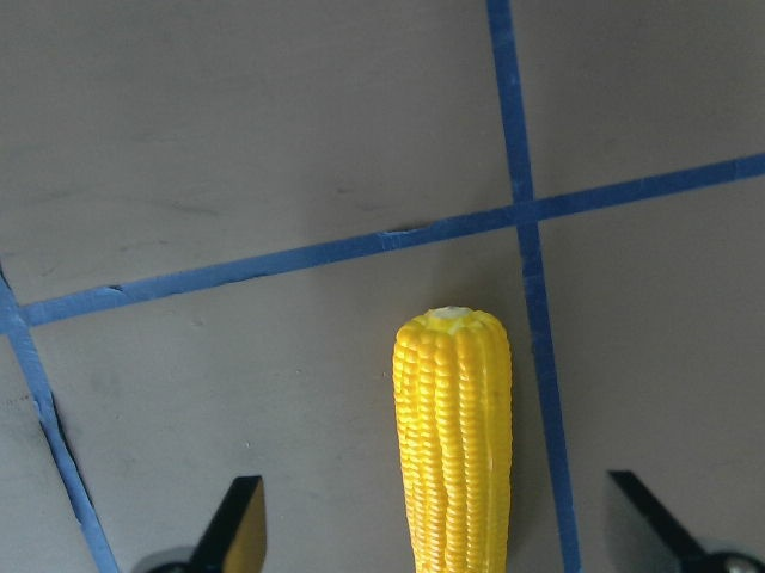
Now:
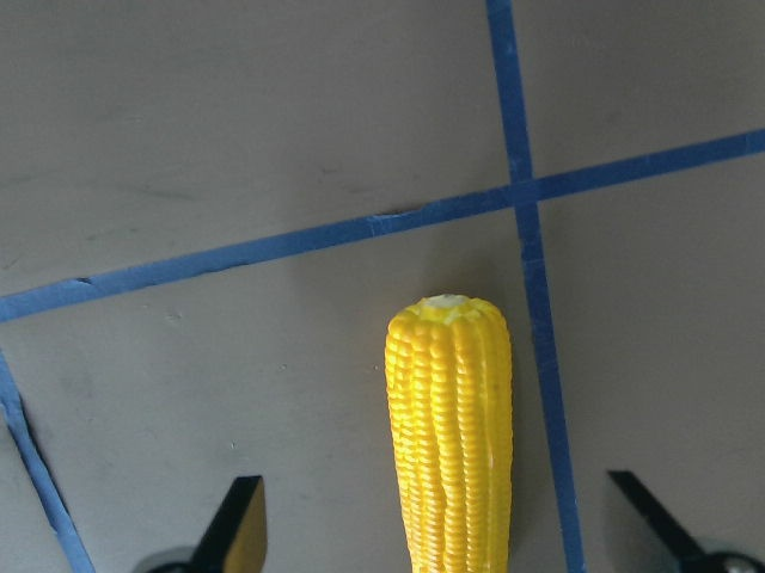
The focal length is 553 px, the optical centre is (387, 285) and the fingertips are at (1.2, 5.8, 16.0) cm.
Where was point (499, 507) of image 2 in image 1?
[498, 508]
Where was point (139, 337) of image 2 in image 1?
[164, 341]
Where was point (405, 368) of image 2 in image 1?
[411, 374]
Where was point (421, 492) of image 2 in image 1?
[424, 491]
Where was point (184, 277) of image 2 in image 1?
[208, 286]
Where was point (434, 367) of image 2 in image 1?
[438, 373]
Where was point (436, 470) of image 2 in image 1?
[439, 471]
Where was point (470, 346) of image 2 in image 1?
[472, 355]
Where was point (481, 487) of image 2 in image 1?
[481, 488]
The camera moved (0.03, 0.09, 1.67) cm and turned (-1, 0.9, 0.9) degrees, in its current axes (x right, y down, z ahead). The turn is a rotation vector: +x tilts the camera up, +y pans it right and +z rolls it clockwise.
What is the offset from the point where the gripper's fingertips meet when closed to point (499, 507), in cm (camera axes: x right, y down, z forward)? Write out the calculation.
Match in image 1: (498, 508)
Lens distortion: small, but the parallax is too slight for a reliable depth
Depth ≈ 22.8 cm
Right of the camera = (x - centre x) × depth / focal length = (499 - 387) × 22.8 / 553 = 4.6 cm
Down from the camera = (y - centre y) × depth / focal length = (507 - 285) × 22.8 / 553 = 9.2 cm
Offset = (right, down, depth) - fingertips = (4.6, 9.2, 22.8) - (1.2, 5.8, 16.0) = (3.4, 3.4, 6.8) cm
Between the fingers? no
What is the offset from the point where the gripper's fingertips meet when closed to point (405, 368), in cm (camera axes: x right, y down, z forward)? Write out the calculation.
Match in image 1: (411, 374)
Lens distortion: small
Corrected for the turn = (411, 374) rotated by (1, -0.9, -0.9) degrees = (404, 364)
Parallax in y = 364 - 368 = -4 px, too small to triangulate
Depth ≈ 21.1 cm
Right of the camera = (x - centre x) × depth / focal length = (405 - 387) × 21.1 / 553 = 0.7 cm
Down from the camera = (y - centre y) × depth / focal length = (368 - 285) × 21.1 / 553 = 3.2 cm
Offset = (right, down, depth) - fingertips = (0.7, 3.2, 21.1) - (1.2, 5.8, 16.0) = (-0.5, -2.6, 5.1) cm
Between the fingers? no
